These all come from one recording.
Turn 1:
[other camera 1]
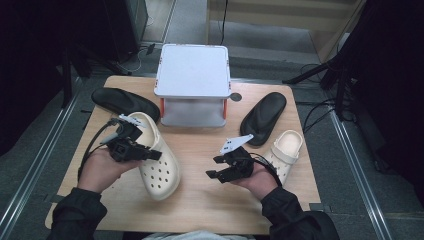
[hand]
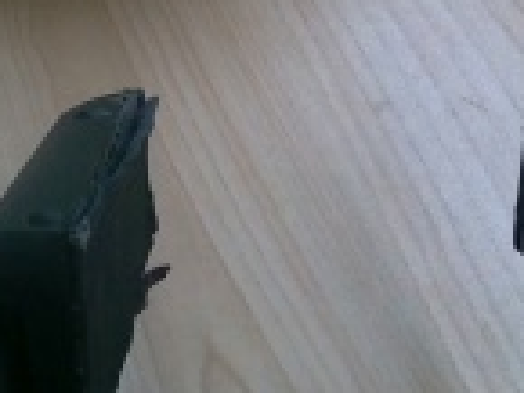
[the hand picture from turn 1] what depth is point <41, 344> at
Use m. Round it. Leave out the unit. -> 0.07
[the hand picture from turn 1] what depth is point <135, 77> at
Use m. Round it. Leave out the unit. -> 0.20
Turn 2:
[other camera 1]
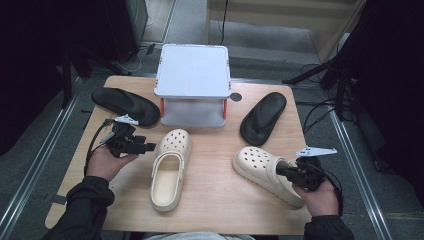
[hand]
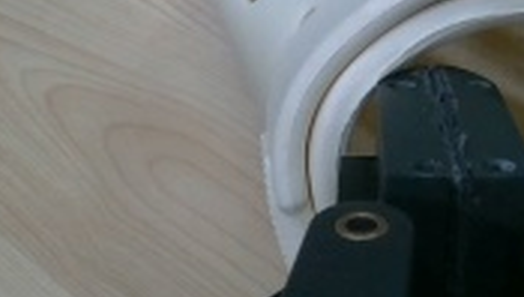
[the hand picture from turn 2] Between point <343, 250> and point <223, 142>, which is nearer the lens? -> point <343, 250>
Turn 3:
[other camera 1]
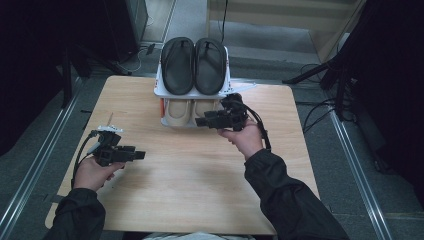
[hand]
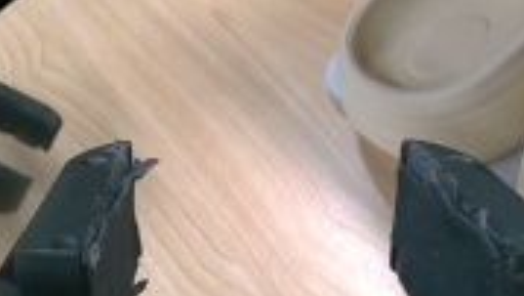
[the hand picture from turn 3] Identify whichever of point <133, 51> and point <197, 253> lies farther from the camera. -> point <133, 51>
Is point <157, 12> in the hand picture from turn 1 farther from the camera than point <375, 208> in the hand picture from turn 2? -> Yes.
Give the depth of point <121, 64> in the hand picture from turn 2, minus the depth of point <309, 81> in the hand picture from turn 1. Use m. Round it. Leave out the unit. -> 0.05
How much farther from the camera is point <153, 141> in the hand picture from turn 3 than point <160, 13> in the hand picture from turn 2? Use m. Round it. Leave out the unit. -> 0.12
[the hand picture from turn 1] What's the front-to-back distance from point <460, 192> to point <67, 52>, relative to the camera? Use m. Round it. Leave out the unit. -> 0.03
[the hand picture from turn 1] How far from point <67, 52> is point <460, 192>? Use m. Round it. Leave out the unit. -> 0.11
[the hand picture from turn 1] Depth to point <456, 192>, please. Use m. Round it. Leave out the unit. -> 0.18
